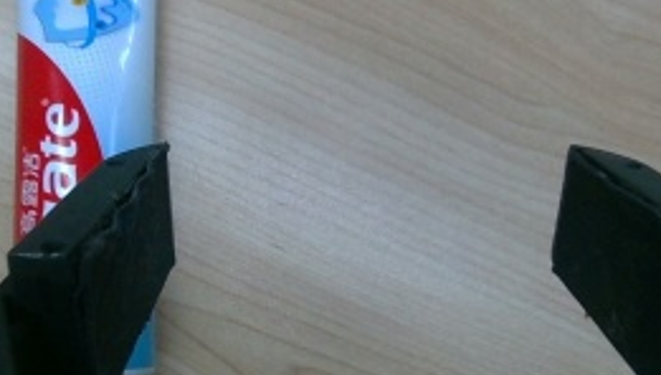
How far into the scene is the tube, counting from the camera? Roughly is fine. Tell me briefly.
Estimated at 17 cm.
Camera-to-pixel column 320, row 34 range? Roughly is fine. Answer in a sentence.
Its depth is about 21 cm.
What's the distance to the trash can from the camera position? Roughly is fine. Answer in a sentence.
I don't see the trash can anywhere in the frame.
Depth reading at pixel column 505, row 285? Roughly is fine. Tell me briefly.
About 20 cm.
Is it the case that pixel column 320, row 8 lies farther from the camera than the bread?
I can't spot any bread.
